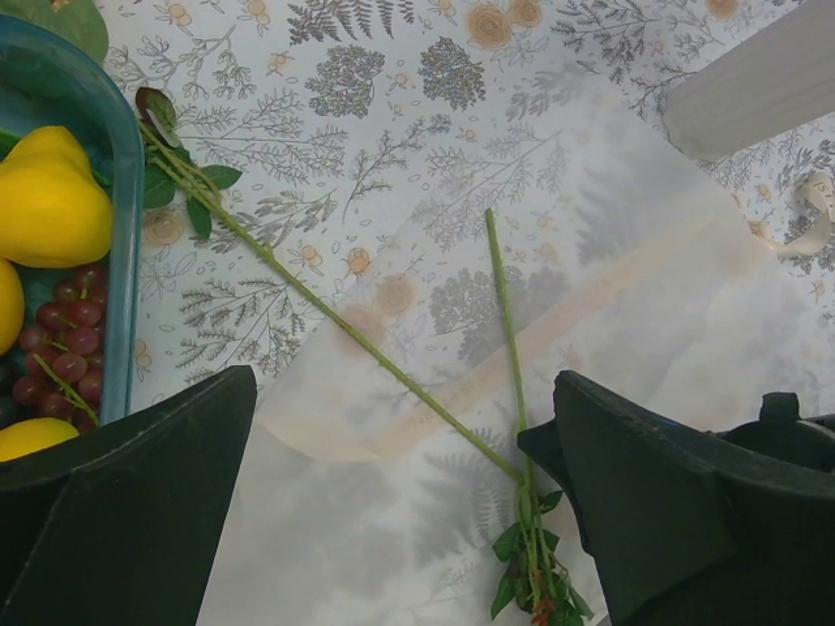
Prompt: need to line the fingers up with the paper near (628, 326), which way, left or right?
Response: right

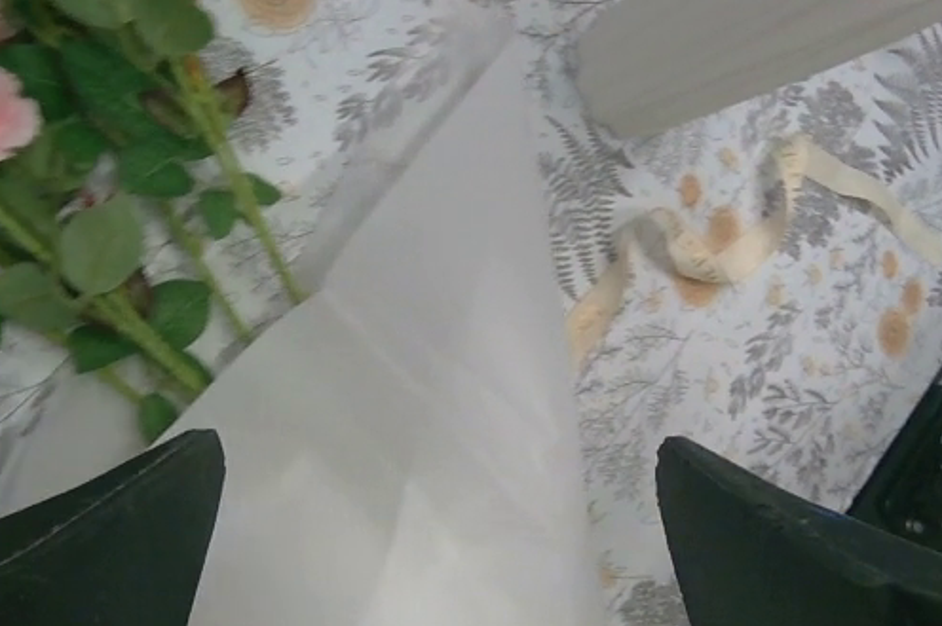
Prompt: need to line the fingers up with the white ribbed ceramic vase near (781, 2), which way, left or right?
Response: right

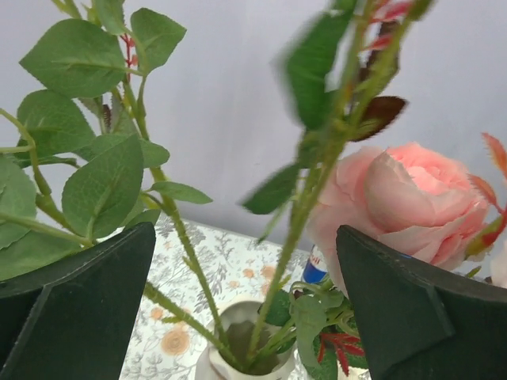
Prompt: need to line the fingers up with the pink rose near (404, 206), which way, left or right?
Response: right

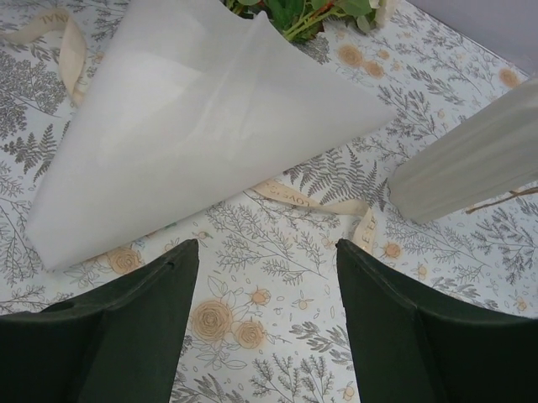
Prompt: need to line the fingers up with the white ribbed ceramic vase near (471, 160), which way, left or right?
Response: right

